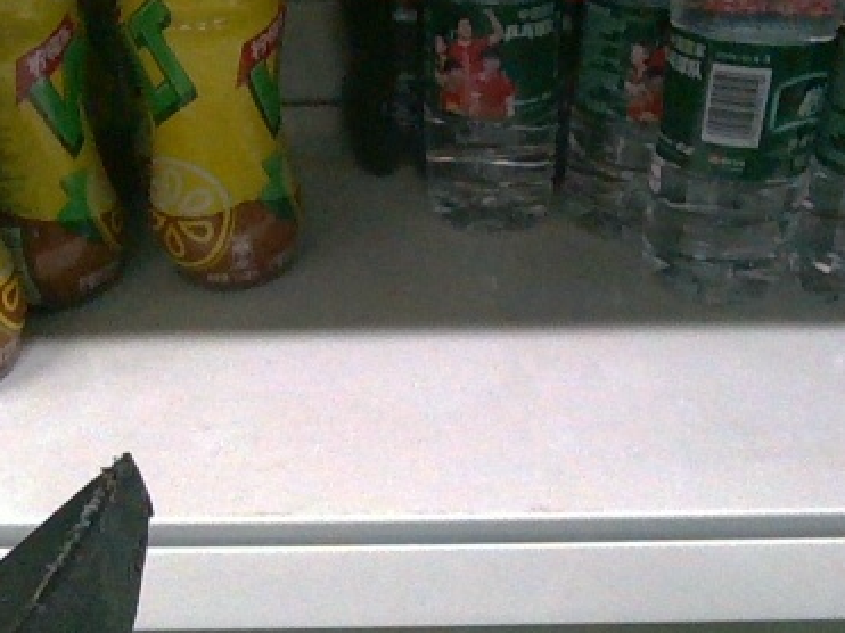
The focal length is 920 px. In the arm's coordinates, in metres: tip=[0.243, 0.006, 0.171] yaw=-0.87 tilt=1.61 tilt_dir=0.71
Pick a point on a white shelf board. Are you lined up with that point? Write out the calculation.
White shelf board: pixel (447, 424)
Where the gripper would land, going straight down: below the image
Offset right in the image ≈ -0.005 m
Offset up in the image ≈ 0.196 m
Image right, in the arm's axes = (cos(yaw), sin(yaw)) = (cos(-0.87), sin(-0.87)) = (0.645, -0.764)
Image up, in the arm's axes = (-sin(yaw), cos(yaw)) = (0.764, 0.645)
Move = offset right * image right + offset up * image up = -0.005 * (0.645, -0.764) + 0.196 * (0.764, 0.645) = (0.147, 0.130) m
Target = tip + move = (0.243, 0.006) + (0.147, 0.130) = (0.390, 0.136) m
Distance to move = sqrt(0.147^2 + 0.130^2) = 0.196 m
Lined up (within 0.02 m)? 0.196 >= 0.02, so no
